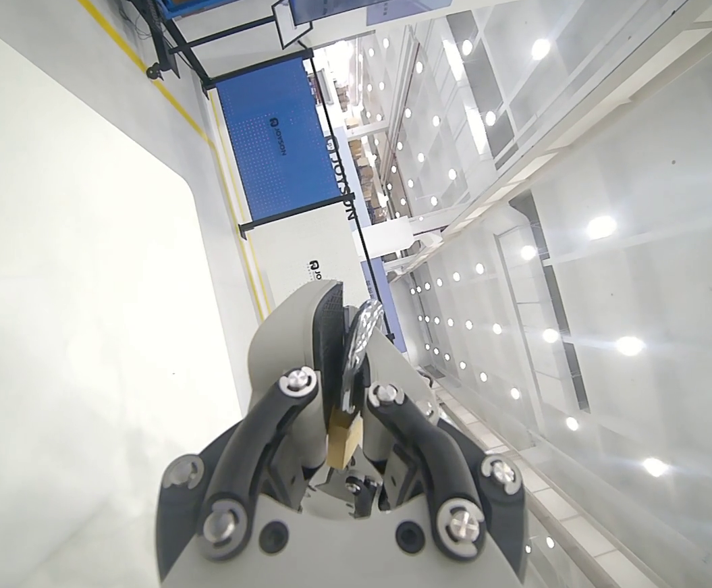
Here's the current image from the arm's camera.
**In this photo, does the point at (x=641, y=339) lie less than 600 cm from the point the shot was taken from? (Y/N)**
Y.

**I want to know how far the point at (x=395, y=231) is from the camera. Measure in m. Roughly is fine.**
6.19

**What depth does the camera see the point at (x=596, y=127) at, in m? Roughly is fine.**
3.78

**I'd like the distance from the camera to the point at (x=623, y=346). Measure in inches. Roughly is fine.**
157

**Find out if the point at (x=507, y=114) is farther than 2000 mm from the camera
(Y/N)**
Y.

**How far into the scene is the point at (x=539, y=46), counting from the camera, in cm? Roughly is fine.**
404

